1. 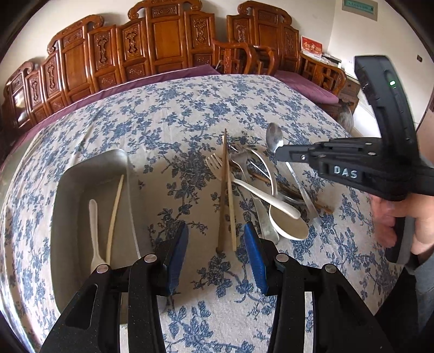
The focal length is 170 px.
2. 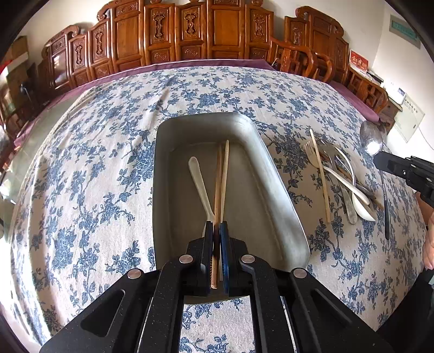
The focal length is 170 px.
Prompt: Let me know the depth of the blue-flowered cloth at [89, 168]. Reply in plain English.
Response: Around 21.9 cm.

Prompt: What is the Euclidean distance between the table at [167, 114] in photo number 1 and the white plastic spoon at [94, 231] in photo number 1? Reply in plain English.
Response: Approximately 28.8 cm.

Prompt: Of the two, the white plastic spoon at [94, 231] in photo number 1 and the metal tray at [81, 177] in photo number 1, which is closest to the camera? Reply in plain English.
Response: The white plastic spoon sits closer.

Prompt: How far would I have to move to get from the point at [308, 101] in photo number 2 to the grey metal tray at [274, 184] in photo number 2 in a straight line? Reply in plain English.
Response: I get 37.9 cm.

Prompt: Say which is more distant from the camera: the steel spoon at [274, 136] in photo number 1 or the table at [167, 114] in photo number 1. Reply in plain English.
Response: That would be the table.

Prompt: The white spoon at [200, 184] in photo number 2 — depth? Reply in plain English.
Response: The camera is 20.0 cm from the white spoon at [200, 184] in photo number 2.

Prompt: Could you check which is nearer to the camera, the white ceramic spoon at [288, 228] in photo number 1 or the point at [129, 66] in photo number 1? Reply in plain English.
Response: The white ceramic spoon at [288, 228] in photo number 1 is nearer the lens.

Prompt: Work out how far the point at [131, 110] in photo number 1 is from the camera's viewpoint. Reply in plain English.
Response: 36.8 cm, roughly.

